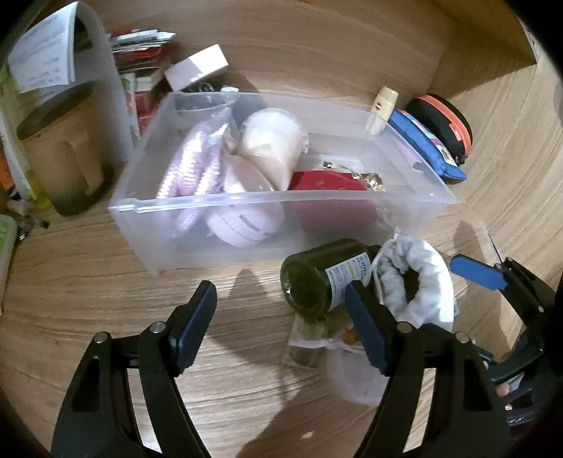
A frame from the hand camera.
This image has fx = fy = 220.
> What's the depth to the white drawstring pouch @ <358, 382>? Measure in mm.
94 mm
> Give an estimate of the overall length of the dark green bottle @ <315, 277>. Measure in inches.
2.3 in
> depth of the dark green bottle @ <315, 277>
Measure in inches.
4.6 in
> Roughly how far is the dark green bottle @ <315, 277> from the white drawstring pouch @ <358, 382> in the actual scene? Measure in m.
0.069 m
